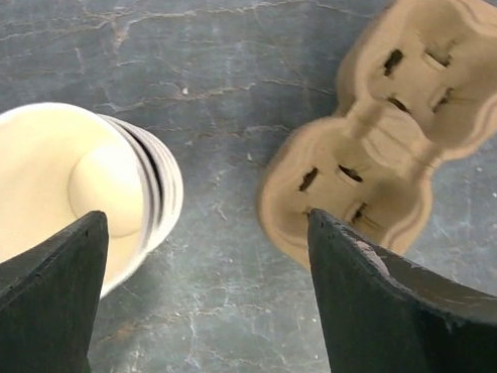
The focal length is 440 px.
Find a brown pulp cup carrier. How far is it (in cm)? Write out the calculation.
Pixel: (402, 115)
Edge pixels: (292, 258), (492, 6)
Apparent size = √((492 − 292)² + (258 − 6)²) = 322 px
Physical size ≈ 21.3 cm
Distance from the camera = focal length × physical size / apparent size = 440 × 21.3 / 322 = 29.1 cm
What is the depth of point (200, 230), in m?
0.382
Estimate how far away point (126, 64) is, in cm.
38.0
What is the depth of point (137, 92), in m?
0.381
